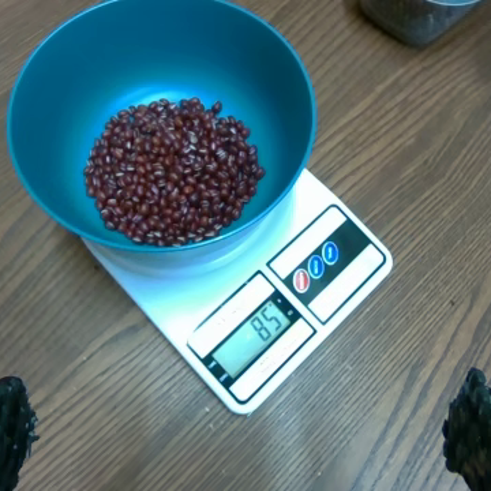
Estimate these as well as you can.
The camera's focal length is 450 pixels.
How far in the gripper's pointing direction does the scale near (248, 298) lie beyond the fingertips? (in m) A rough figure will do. About 0.17 m
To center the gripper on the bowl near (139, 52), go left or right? Left
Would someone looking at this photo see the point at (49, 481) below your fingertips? Yes
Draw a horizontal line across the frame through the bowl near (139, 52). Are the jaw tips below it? Yes
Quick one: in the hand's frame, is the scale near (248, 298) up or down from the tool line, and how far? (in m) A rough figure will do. 0.09 m down
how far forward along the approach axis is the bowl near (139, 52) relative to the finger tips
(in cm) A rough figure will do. About 24 cm
